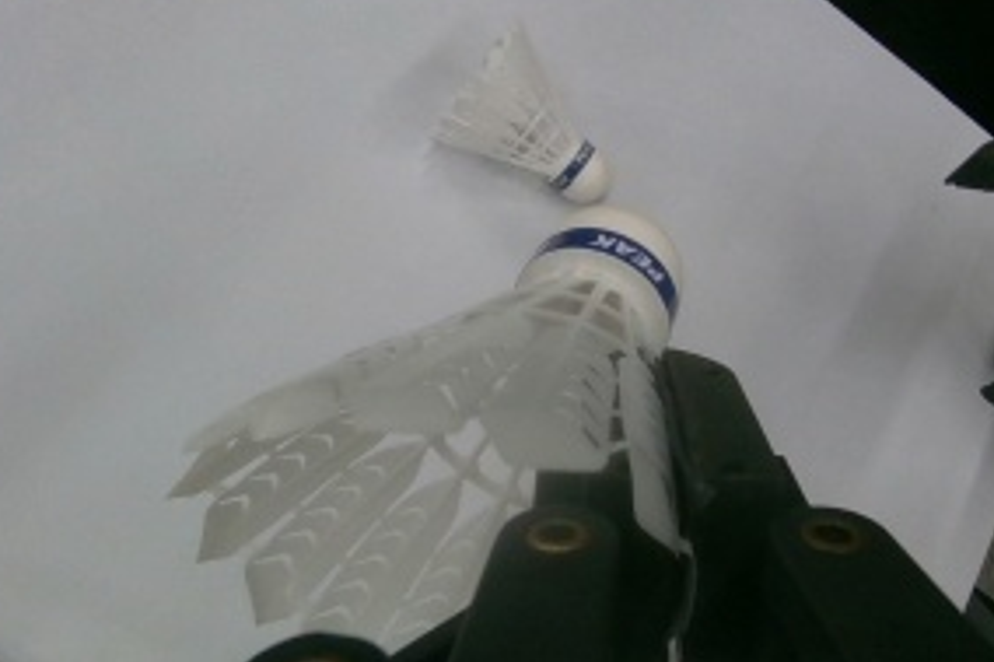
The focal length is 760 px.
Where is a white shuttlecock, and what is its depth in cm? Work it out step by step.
Location: (509, 124)
Edges: (474, 78), (608, 179)
Size in pixels = sqrt((608 - 474)**2 + (179 - 78)**2) = 168 px
Actual size ~ 7.5 cm
Depth = focal length * actual size / size in pixels = 760 * 7.5 / 168 = 33.9 cm
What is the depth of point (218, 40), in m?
0.332
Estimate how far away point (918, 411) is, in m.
0.386
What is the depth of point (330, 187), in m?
0.326
